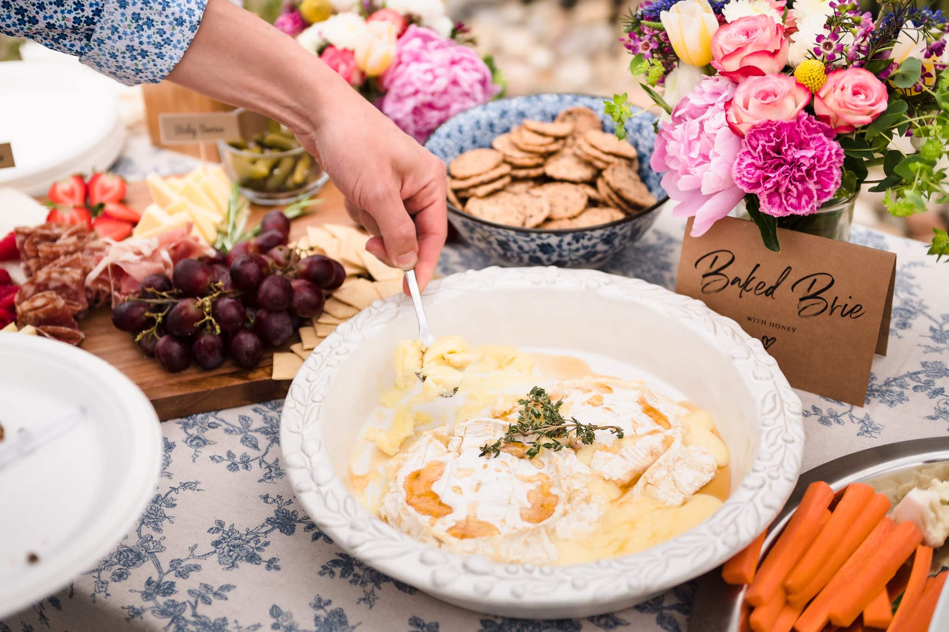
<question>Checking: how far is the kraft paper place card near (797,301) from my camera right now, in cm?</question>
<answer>60.8 cm</answer>
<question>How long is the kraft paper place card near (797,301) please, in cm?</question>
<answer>15.0 cm</answer>
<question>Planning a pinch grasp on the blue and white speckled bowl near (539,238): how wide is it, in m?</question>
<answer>0.176 m</answer>
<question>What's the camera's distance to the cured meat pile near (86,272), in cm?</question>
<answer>70.1 cm</answer>
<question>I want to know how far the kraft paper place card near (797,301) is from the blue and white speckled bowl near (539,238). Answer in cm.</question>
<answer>18.7 cm</answer>
